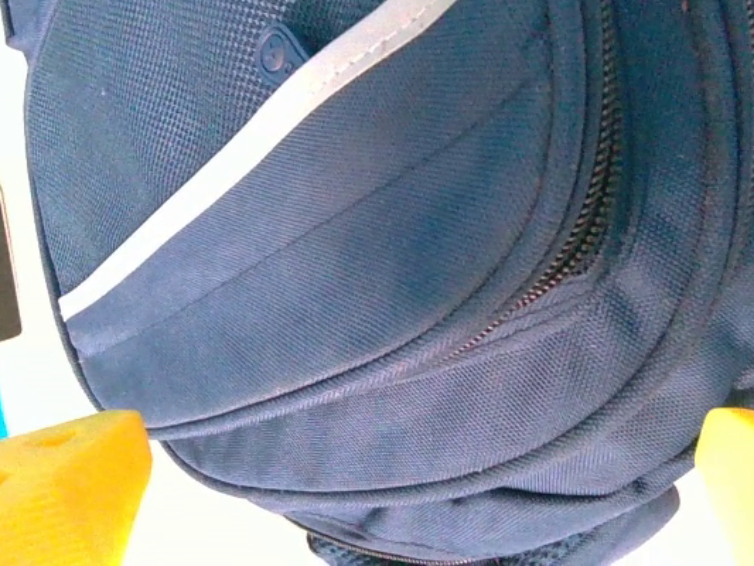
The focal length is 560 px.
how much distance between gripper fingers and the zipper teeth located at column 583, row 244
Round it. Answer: 4 centimetres
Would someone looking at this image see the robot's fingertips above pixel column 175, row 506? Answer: yes
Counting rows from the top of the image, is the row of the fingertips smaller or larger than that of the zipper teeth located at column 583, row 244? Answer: larger
